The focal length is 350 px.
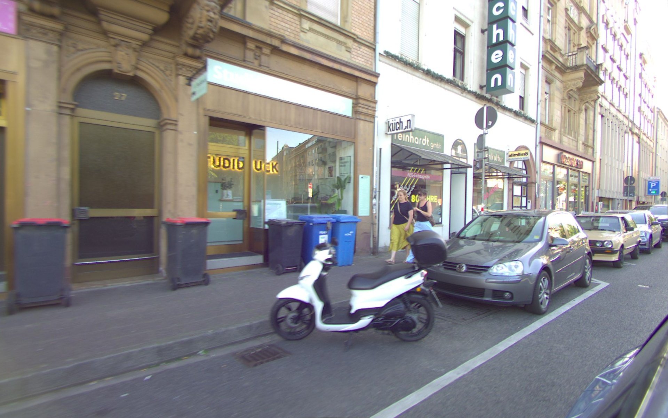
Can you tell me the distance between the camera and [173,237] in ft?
17.8

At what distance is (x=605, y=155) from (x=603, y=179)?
1826mm

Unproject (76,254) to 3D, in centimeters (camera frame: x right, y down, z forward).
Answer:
(-388, 72, 529)

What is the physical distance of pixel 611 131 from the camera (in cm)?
2648

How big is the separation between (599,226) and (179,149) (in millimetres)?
10897

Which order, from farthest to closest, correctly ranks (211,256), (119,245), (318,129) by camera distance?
(318,129) > (211,256) > (119,245)

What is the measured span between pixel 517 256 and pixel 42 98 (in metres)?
6.84

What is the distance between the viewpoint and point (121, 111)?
5.62 m

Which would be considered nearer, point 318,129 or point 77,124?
point 77,124

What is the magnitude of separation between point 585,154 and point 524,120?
9627 mm

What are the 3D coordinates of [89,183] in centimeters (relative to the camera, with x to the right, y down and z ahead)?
(-374, -33, 539)

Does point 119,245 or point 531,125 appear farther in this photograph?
point 531,125

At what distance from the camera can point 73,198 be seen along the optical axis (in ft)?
17.2

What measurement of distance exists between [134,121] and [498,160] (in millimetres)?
12947

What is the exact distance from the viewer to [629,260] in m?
9.57

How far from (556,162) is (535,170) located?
3.18 metres

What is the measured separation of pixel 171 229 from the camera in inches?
214

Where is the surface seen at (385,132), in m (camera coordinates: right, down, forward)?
(1.52, -1.89, 9.35)

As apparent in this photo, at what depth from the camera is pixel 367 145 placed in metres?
8.84

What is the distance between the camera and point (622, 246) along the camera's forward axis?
890cm

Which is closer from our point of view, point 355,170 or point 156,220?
point 156,220

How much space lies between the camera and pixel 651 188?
37.5m

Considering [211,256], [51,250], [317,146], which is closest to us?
[51,250]
